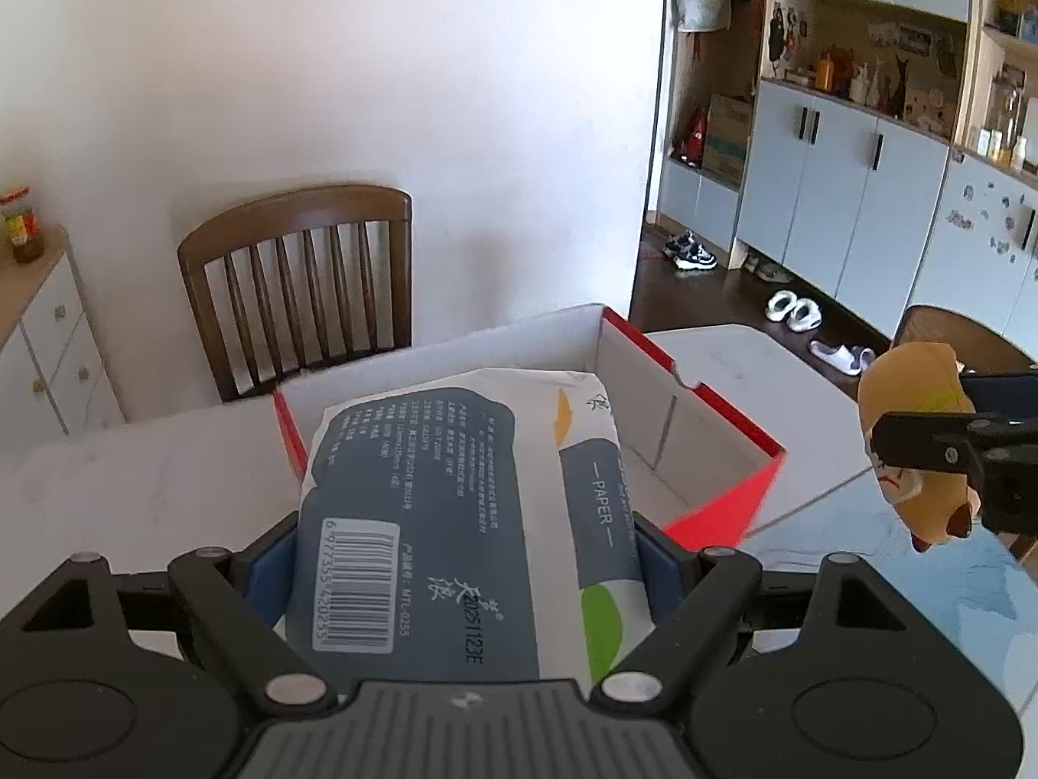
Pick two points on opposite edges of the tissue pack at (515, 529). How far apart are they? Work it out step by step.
Actual size ≈ 7.9 cm
Opposite edges: (297, 527), (634, 531)
Size in pixels = √((634 - 297)² + (531 - 527)²) = 337 px
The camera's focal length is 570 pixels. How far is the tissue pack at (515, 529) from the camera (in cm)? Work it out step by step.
Depth = focal length × actual size / size in pixels = 570 × 7.9 / 337 = 13.4 cm
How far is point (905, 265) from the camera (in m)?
1.633
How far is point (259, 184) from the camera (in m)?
1.002
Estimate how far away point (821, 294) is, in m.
2.219
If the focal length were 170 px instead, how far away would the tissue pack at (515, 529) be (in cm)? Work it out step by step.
Depth = focal length × actual size / size in pixels = 170 × 7.9 / 337 = 4.0 cm
